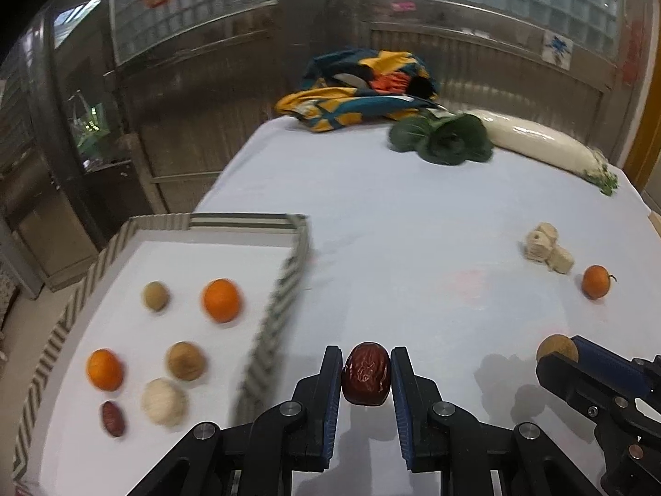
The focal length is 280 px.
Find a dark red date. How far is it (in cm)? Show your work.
Position in the image: (367, 374)
Opposite edges: (366, 342), (366, 406)
Span in pixels = 406 − 342 = 64 px
Real span ≈ 2.7 cm
Depth = focal length × real span / span in pixels = 280 × 2.7 / 64 = 11.8 cm
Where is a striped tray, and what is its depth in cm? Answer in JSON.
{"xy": [281, 283], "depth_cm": 17.9}
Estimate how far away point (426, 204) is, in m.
0.298
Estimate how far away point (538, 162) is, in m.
0.409
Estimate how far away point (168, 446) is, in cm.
13.3
